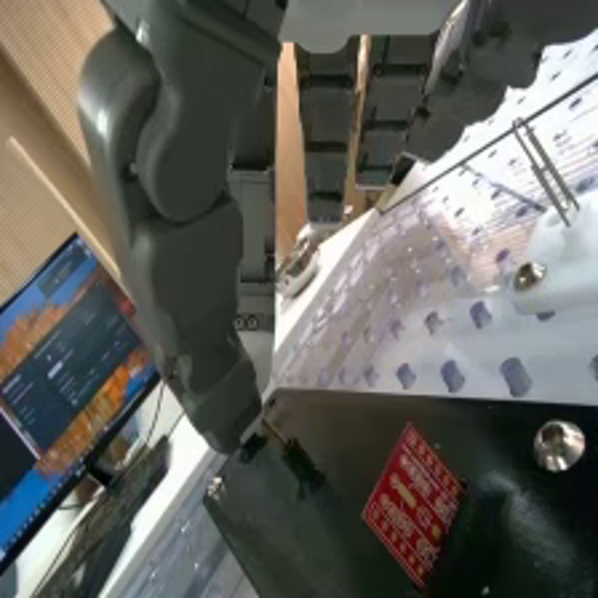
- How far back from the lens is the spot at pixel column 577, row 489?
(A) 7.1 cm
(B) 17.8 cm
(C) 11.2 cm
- (A)
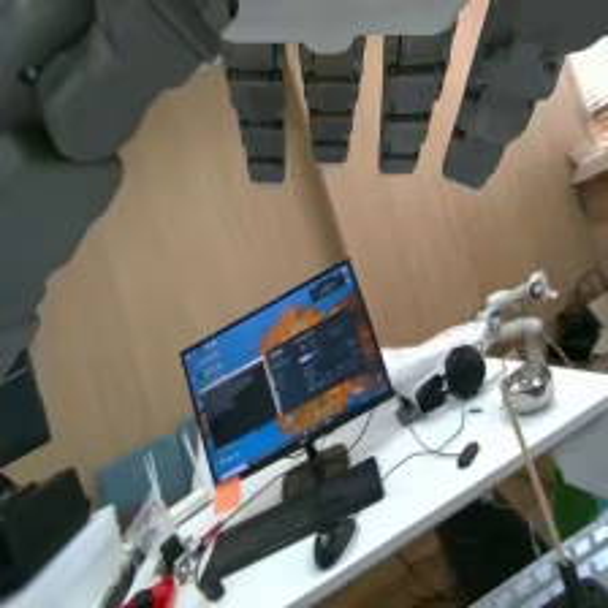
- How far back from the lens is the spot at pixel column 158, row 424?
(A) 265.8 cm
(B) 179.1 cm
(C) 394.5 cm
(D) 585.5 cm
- (A)
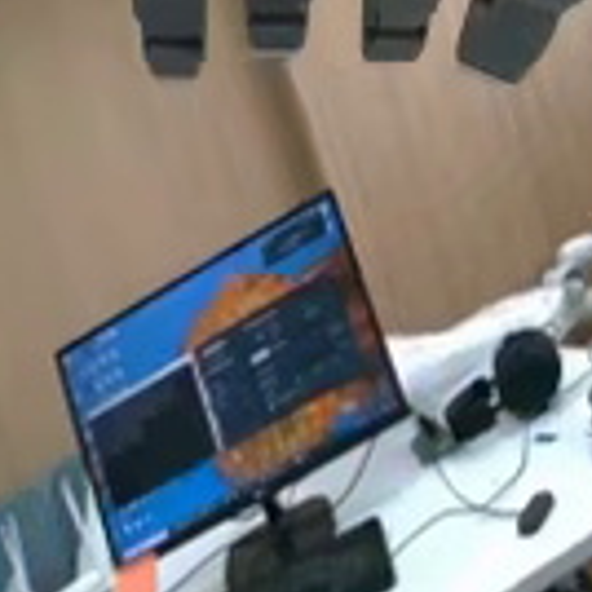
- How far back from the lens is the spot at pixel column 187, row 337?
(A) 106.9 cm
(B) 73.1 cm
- (A)
